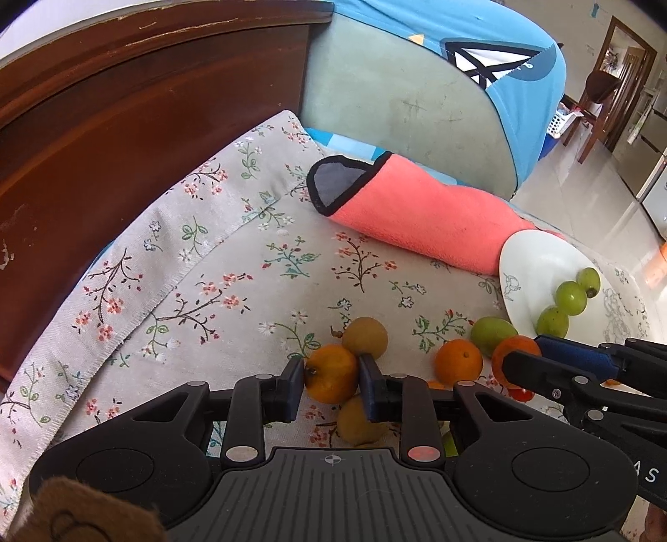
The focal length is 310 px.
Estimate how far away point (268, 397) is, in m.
0.102
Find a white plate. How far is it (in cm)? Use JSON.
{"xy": [536, 260], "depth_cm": 26.3}
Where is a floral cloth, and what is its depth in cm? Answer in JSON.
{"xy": [230, 277], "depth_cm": 21.2}
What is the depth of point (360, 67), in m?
0.317
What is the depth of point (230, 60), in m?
0.203
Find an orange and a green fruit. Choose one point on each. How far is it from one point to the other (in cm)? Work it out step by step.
Orange: at (332, 367), depth ≈ 14.1 cm
Green fruit: at (570, 296), depth ≈ 21.8 cm
Gap in the image plane ≈ 21.2 cm
Depth gap = 21.8 − 14.1 = 7.7 cm
Total distance = √(gap in the image plane² + depth gap²) = √(21.2² + 7.7²) = 22.6 cm
